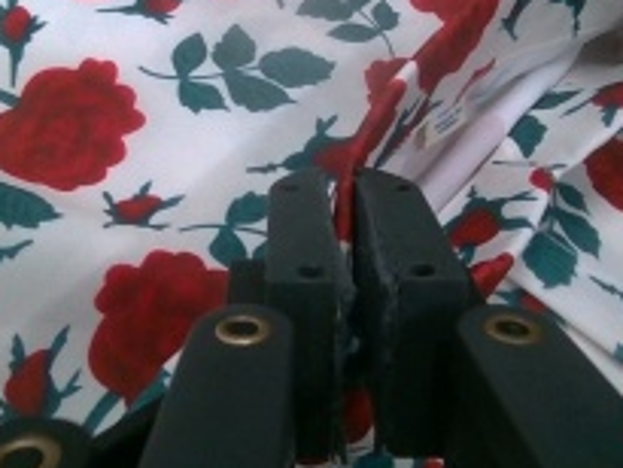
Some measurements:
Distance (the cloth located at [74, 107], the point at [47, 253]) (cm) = 4.2
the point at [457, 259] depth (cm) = 8.1
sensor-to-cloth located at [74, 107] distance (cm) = 15.6
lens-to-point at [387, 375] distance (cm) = 8.0
